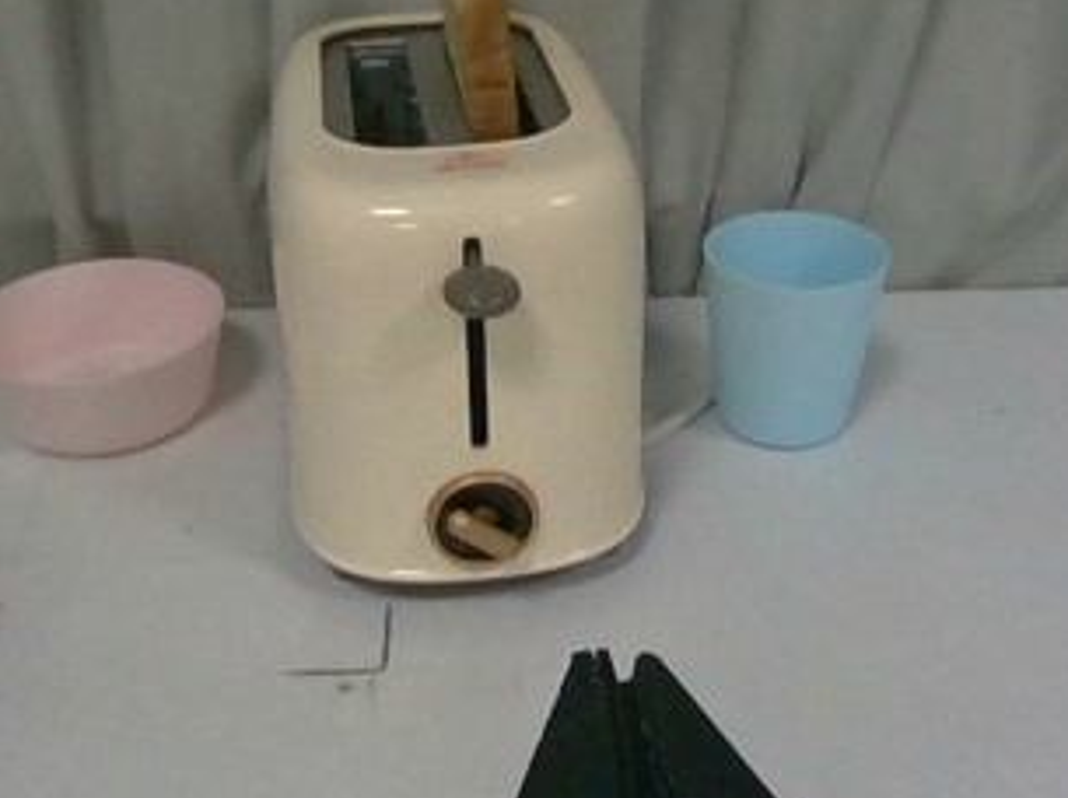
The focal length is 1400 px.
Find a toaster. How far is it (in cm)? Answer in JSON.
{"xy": [456, 278], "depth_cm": 43.2}
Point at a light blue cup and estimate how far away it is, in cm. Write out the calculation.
Location: (789, 351)
Edges: (796, 211), (796, 446)
Span in the image = 446 − 211 = 235 px
Actual span ≈ 10.3 cm
Distance from the camera = focal length × actual span / span in the image = 1400 × 10.3 / 235 = 61.4 cm
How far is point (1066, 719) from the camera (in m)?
0.459
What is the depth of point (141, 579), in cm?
53.3
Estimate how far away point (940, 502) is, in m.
0.565
